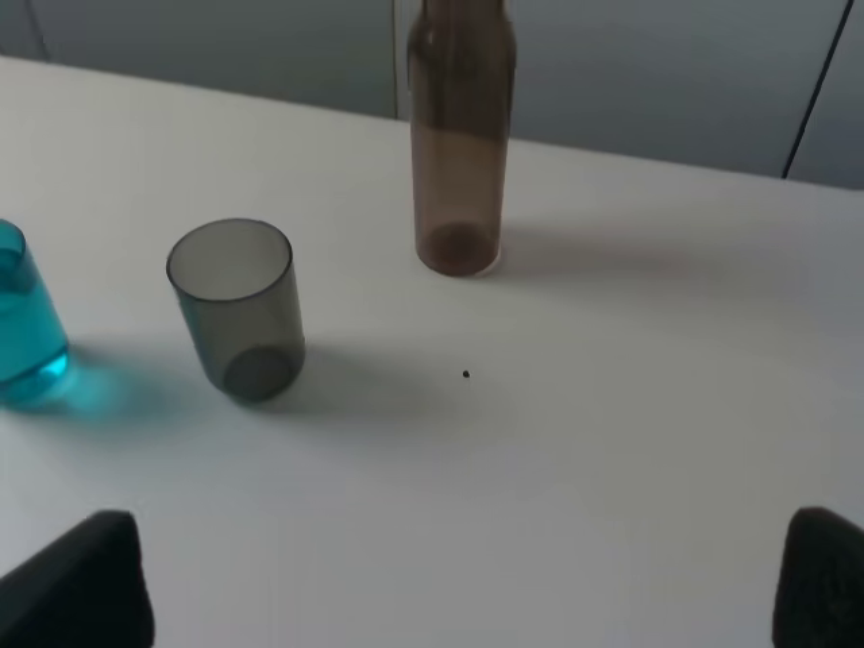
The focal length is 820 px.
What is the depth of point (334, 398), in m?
0.452
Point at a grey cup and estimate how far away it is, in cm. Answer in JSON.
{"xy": [239, 308], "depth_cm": 39.6}
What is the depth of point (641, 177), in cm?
60.8
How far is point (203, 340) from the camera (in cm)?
41.7
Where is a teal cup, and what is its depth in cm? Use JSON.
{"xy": [23, 326], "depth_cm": 42.3}
